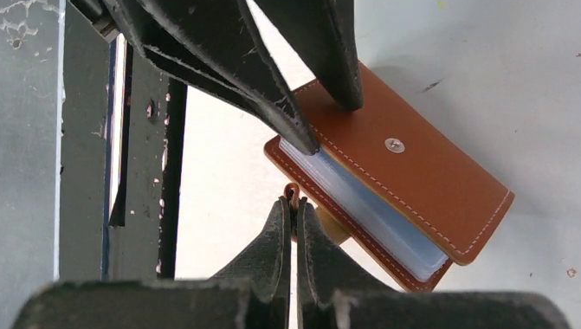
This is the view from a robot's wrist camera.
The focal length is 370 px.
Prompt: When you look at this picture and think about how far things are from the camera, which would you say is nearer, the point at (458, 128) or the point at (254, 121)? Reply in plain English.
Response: Looking at the point at (458, 128) and the point at (254, 121), the camera sits closer to the point at (458, 128).

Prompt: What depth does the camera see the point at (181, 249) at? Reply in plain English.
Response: The distance between the lens and the point at (181, 249) is 28.7 centimetres.

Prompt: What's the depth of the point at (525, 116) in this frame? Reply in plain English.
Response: Seen from the camera, the point at (525, 116) lies at a depth of 18.3 centimetres.

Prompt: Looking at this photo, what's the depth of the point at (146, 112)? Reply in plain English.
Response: The photo places the point at (146, 112) at a depth of 29.1 centimetres.

